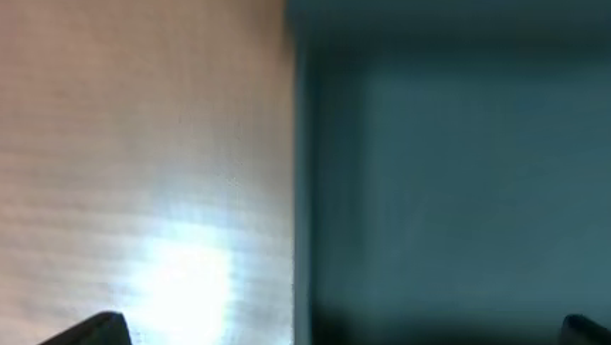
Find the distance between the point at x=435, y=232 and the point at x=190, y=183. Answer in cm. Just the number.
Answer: 11.0
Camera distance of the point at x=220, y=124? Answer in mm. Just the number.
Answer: 195
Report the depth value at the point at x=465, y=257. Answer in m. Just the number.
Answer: 0.207
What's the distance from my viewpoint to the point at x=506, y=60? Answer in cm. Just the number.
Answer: 18.8
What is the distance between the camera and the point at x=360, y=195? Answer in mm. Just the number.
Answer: 201
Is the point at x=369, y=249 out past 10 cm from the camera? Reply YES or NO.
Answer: YES.
